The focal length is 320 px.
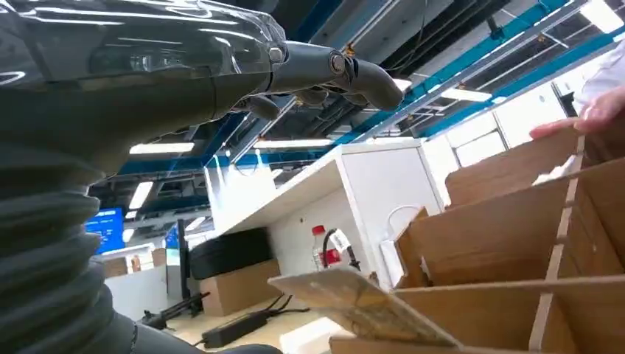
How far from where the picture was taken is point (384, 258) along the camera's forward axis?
454 millimetres
